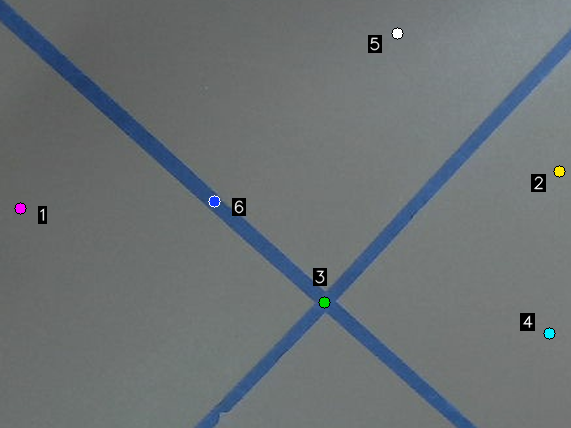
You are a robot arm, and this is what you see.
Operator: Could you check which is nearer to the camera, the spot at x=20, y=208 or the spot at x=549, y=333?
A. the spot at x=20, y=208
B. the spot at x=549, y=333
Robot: A
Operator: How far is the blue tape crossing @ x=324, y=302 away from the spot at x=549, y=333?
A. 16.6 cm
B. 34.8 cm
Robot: A
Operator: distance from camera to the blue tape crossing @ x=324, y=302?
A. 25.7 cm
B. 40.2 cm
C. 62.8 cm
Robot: B
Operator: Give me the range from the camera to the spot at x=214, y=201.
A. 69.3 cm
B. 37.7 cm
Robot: B
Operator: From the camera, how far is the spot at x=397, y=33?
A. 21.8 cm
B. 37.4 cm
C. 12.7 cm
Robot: B
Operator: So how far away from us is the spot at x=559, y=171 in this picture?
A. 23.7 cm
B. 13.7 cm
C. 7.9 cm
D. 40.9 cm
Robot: D
